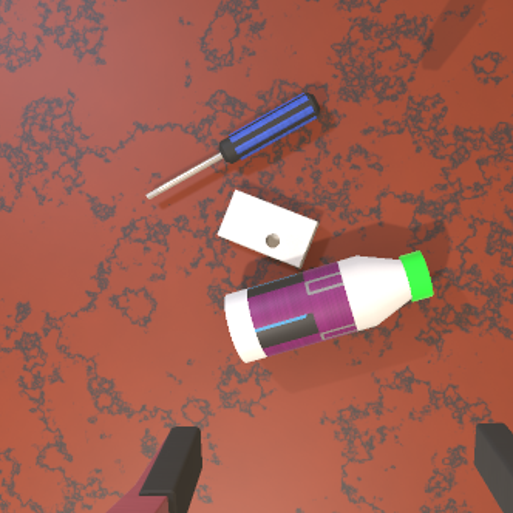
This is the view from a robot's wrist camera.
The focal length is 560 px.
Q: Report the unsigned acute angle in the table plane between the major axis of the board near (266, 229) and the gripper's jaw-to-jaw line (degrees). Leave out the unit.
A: 23
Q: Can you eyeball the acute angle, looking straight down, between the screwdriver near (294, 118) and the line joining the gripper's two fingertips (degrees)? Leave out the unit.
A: 27
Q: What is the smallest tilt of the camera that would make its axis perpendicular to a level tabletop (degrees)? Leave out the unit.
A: 12
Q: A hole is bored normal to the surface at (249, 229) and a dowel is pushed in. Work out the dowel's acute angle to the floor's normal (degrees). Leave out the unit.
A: 0
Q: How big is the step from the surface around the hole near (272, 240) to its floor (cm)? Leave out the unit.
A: 0.9
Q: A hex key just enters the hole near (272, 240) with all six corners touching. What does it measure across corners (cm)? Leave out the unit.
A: 1.0
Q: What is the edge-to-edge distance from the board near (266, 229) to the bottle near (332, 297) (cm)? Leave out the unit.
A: 0.7
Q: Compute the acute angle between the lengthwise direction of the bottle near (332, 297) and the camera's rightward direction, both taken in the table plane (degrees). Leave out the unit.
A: 16
